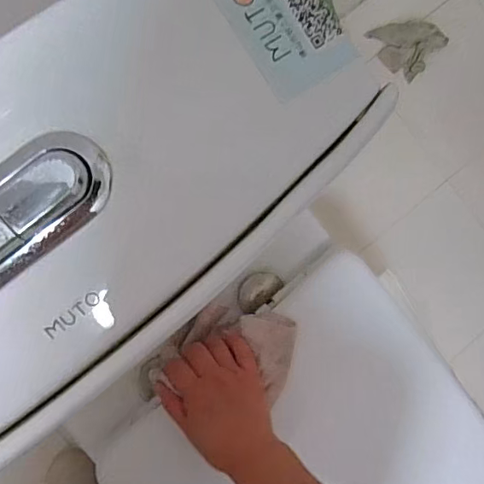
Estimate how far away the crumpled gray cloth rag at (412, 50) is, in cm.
102.0
